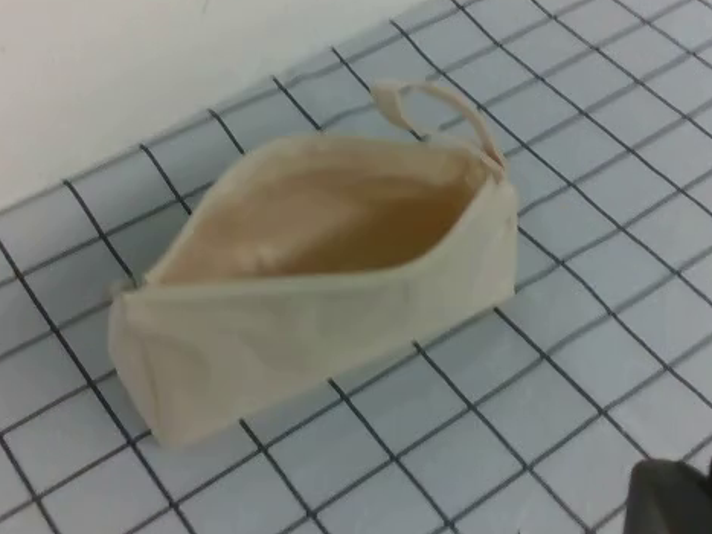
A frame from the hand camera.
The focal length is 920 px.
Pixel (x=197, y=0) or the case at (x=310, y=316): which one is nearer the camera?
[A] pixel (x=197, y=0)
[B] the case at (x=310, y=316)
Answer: [B] the case at (x=310, y=316)
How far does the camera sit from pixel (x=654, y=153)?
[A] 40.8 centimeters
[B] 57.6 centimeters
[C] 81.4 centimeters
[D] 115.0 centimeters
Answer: [B] 57.6 centimeters
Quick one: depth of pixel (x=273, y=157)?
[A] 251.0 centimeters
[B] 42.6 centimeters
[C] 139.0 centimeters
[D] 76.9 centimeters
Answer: [B] 42.6 centimeters
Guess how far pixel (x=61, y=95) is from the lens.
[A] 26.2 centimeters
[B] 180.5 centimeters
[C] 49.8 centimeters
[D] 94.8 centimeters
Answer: [C] 49.8 centimeters
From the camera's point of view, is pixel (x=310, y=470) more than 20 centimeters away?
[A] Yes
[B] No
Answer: [A] Yes
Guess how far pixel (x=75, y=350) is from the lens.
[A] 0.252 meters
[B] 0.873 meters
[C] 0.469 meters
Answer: [C] 0.469 meters
